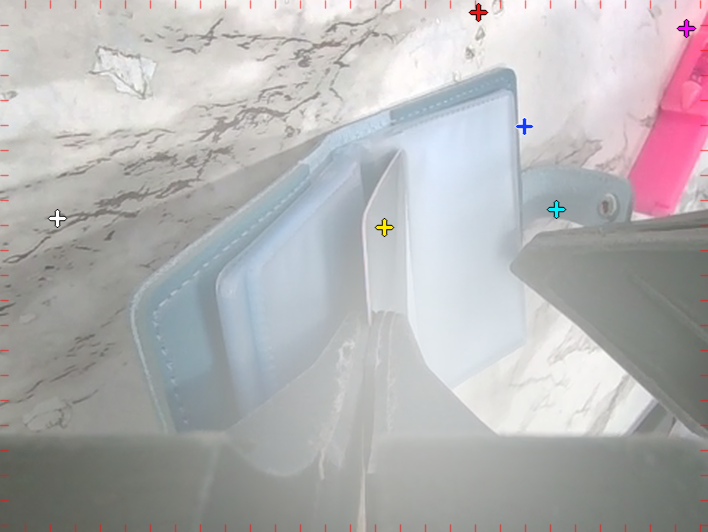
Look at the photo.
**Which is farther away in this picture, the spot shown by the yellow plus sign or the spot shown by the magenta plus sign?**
spot shown by the magenta plus sign

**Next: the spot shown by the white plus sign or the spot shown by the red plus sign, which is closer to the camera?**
spot shown by the white plus sign

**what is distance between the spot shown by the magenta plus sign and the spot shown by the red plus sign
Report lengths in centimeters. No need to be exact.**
18

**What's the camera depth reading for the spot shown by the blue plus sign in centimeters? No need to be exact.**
22

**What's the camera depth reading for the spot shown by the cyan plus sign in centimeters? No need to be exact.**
22

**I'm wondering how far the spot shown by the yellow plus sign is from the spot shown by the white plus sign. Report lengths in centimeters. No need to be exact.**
7

